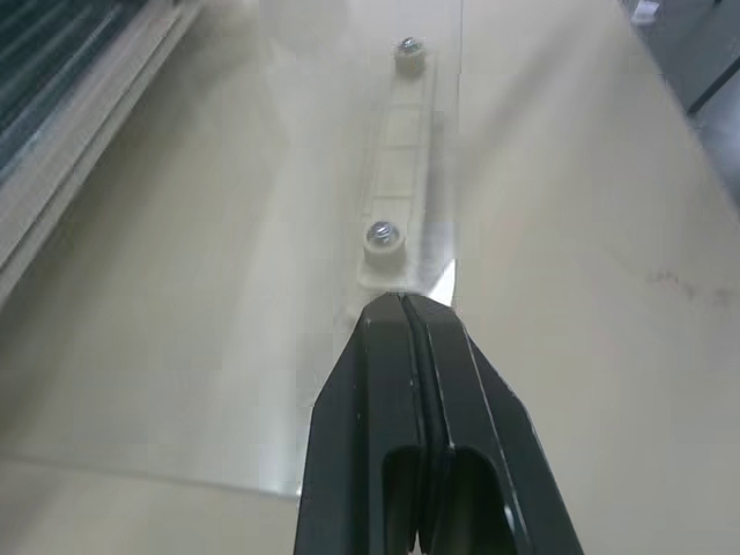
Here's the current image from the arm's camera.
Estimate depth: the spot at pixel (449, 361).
Around 2.6 inches
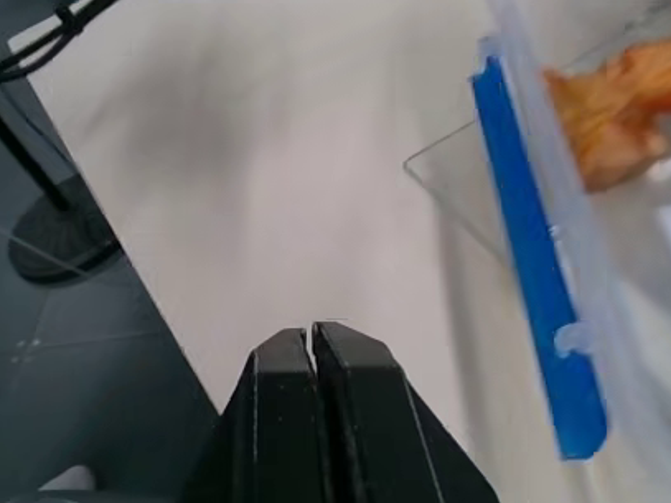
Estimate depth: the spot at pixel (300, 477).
Around 2.5 inches
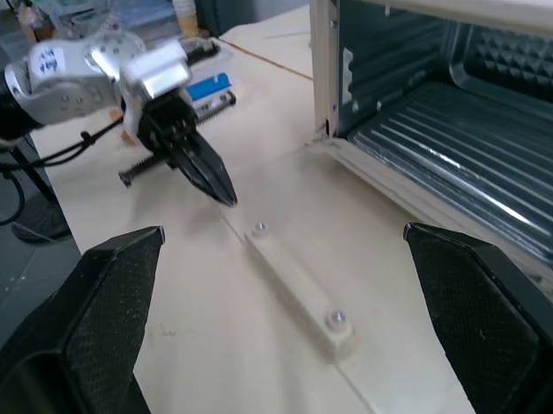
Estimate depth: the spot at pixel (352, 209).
Around 13.3 inches
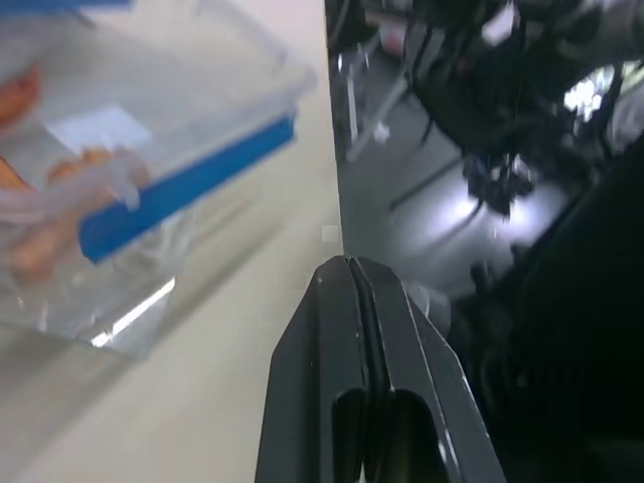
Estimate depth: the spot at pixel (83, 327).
Around 6.9 inches
